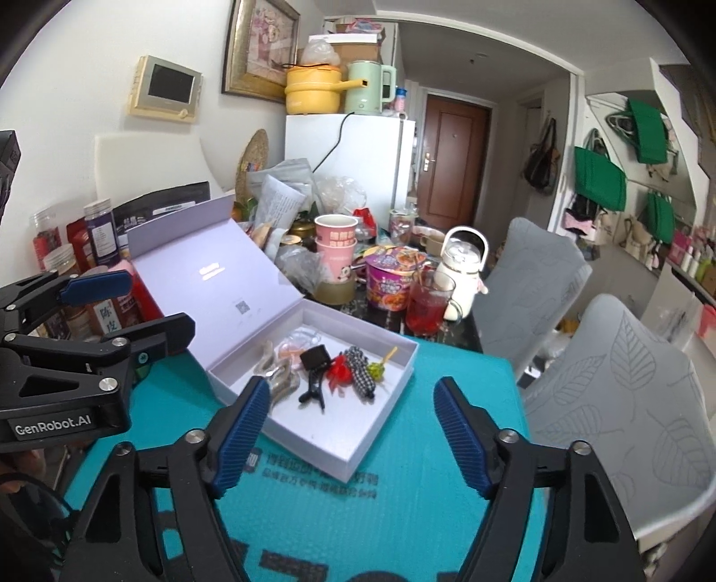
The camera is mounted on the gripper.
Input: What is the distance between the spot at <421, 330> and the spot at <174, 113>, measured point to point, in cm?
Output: 76.9cm.
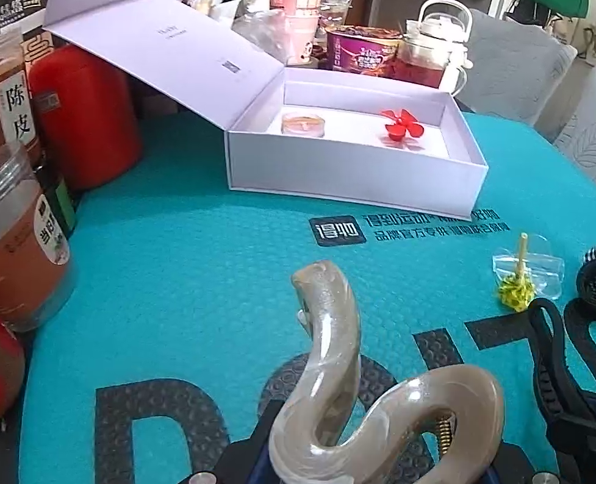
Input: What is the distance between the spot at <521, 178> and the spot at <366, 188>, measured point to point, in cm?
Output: 22.3cm.
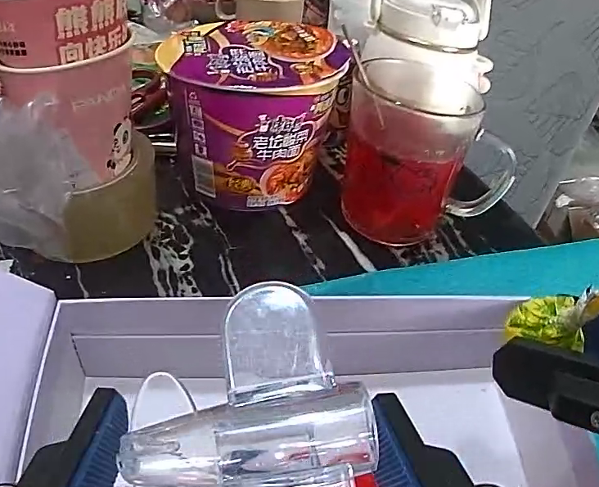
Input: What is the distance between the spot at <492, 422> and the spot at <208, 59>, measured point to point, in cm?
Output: 27.9cm.
